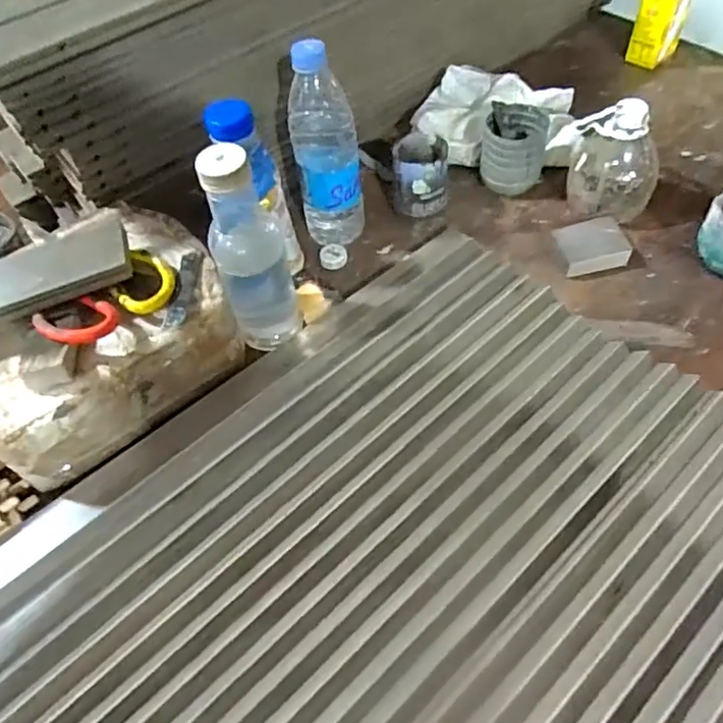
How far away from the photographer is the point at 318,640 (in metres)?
0.416

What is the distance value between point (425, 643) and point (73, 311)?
0.383m

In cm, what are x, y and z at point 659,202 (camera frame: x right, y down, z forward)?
(34.5, -18.4, 71.0)

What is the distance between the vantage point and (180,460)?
0.507m

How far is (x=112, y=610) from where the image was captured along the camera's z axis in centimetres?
43.8

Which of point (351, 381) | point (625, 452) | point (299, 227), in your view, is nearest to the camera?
point (625, 452)

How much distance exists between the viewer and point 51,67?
0.499 m

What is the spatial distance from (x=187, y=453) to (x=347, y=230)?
0.311 metres

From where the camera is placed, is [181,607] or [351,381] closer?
[181,607]

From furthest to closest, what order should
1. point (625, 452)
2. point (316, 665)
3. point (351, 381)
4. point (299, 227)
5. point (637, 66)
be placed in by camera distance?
point (637, 66) > point (299, 227) > point (351, 381) > point (625, 452) > point (316, 665)

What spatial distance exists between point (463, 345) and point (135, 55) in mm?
390

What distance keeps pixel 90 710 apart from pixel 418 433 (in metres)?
0.296

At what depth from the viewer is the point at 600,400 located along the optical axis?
1.628 feet

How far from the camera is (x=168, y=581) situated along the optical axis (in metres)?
0.447

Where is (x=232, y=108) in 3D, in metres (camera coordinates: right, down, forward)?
(-0.108, -0.212, 0.515)

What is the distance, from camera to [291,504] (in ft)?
1.549

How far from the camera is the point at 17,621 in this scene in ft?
1.434

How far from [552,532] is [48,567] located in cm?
37.9

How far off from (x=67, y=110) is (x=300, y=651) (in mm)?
479

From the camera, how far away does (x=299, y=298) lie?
0.616 metres

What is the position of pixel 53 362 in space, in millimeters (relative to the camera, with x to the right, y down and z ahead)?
(-234, 0, 466)

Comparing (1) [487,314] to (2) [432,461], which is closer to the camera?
(2) [432,461]

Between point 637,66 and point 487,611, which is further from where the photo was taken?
point 637,66
